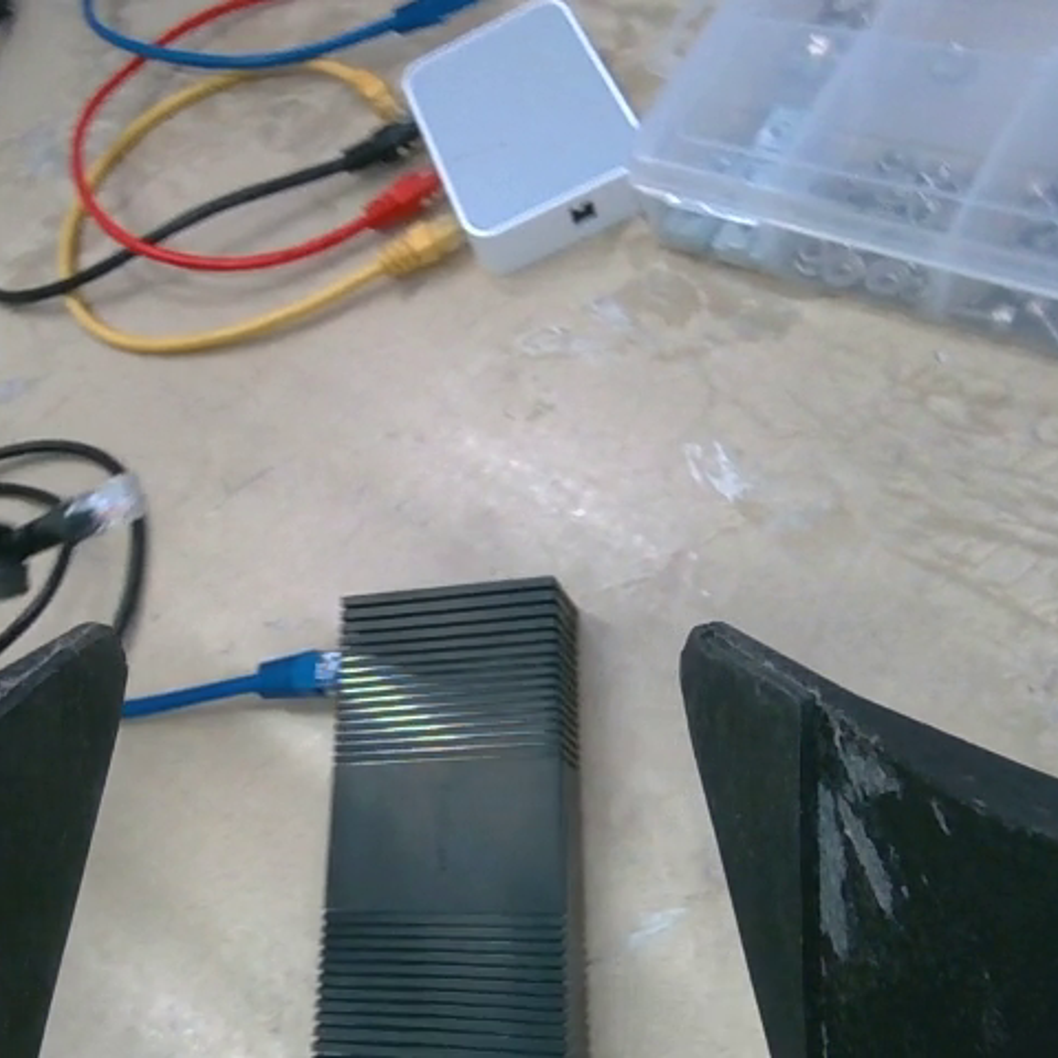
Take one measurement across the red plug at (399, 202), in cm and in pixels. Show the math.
True size ≈ 3.4 cm
Edge pixels: (367, 226), (438, 174)
Apparent size = √((438 − 367)² + (226 − 174)²) = 88 px
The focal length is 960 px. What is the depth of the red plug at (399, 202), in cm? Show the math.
Depth = focal length × true size / apparent size = 960 × 3.4 / 88 = 37.1 cm
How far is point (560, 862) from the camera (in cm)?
23.7
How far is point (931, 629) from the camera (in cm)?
25.3
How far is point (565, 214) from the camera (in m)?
0.334
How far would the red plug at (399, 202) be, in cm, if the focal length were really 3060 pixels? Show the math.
Depth = focal length × true size / apparent size = 3060 × 3.4 / 88 = 118.2 cm
